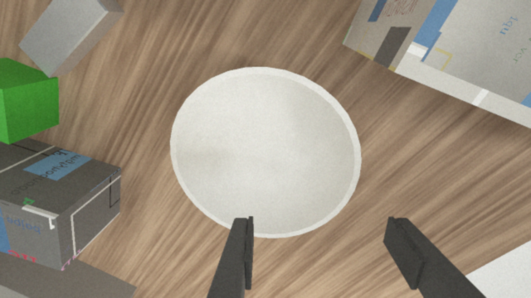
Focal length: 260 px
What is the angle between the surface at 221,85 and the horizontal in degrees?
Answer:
60°.
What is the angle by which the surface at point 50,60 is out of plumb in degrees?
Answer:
90°.
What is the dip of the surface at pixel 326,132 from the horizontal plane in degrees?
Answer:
43°.
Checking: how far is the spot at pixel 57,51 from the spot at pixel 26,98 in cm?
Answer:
3 cm.
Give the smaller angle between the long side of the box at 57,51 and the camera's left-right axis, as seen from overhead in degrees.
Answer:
35°.
